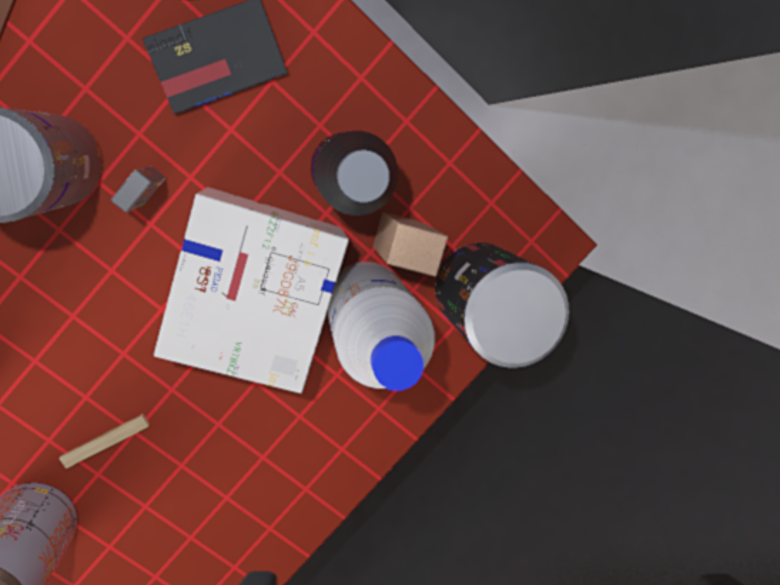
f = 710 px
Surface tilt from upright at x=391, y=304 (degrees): 29
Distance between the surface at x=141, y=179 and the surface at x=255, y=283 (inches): 4
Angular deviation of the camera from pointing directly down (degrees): 14
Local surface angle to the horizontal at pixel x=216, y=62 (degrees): 0
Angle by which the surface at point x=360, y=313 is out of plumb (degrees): 28
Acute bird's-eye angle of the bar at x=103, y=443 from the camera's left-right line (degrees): 26
